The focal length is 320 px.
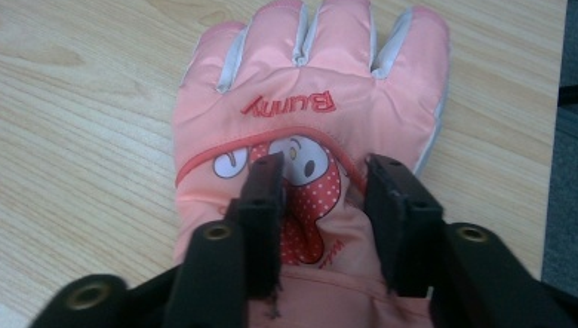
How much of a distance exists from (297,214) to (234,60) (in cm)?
7.2

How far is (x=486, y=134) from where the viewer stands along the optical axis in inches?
6.21

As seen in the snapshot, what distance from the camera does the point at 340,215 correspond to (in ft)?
0.310

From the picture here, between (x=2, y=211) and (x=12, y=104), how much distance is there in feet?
0.164

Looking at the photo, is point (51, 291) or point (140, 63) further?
point (140, 63)

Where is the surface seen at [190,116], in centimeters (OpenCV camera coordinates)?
(-3.5, -1.7, 11.4)

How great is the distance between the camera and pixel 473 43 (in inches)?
7.36

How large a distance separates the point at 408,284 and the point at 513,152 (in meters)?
0.117

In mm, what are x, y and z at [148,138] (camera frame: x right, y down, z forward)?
(-61, -11, 140)

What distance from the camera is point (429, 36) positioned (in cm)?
13.7

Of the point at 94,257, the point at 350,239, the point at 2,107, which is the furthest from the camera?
the point at 2,107

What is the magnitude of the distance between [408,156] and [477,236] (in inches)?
2.00

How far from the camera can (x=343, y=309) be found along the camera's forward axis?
8.2cm

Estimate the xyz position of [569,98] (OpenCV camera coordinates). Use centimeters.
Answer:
(79.5, -18.5, 89.7)

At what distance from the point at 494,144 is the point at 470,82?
0.039 metres

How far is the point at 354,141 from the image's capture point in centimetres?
10.8

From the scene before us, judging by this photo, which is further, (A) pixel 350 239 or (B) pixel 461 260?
(A) pixel 350 239

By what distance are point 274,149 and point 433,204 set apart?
49 mm

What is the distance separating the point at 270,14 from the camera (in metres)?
0.144

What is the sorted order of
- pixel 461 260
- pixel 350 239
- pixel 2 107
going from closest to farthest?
pixel 461 260
pixel 350 239
pixel 2 107

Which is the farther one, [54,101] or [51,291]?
[54,101]

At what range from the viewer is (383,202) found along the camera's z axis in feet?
0.278

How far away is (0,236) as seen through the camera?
0.383 ft
